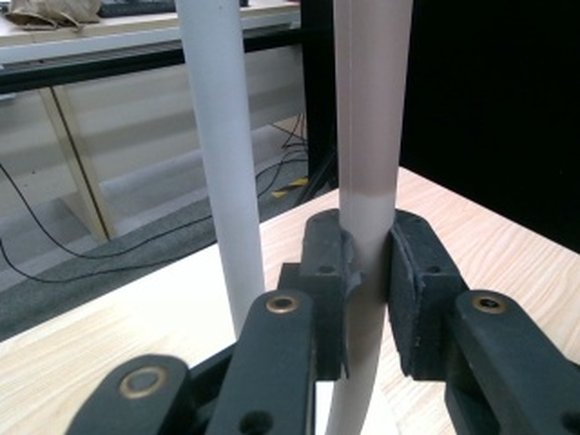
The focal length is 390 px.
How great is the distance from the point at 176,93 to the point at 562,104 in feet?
3.96

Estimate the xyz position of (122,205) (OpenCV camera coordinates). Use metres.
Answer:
(-0.693, -0.049, 1.707)

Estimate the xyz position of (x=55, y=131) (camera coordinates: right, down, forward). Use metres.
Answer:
(-0.704, -0.260, 1.251)

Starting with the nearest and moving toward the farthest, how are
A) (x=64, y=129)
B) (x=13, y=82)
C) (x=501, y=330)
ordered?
(x=501, y=330), (x=13, y=82), (x=64, y=129)

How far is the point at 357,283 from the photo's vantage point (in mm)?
93

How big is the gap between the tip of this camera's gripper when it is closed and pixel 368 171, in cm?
3.2

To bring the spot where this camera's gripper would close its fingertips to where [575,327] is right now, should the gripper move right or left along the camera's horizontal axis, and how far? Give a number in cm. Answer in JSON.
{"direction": "right", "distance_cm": 29.1}

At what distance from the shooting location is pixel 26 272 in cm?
141.2

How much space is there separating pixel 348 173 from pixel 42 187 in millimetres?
1447

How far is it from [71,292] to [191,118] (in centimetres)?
72.9

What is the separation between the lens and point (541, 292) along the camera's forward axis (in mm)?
439

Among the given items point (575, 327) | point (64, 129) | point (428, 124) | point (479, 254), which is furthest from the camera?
point (64, 129)

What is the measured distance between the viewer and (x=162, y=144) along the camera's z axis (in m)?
1.50

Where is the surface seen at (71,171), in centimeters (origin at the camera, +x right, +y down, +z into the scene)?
(-69.9, -14.9, 133.2)

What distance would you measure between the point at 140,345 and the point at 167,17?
1313mm

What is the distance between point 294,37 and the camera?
1.29m

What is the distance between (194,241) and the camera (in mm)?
1549

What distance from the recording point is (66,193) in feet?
4.45

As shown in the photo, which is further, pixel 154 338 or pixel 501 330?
pixel 154 338

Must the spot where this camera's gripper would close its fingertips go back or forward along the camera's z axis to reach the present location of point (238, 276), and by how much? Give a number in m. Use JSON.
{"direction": "forward", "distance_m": 0.070}

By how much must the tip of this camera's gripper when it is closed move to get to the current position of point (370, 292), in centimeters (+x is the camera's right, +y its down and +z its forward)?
(0.0, 1.1, -1.6)

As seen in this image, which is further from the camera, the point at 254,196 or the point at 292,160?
the point at 292,160

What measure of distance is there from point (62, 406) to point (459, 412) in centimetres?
38.5

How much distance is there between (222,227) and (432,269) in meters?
0.11

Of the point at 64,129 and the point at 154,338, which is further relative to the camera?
the point at 64,129

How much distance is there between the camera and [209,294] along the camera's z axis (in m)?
0.45

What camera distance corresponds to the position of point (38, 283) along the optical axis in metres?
1.37
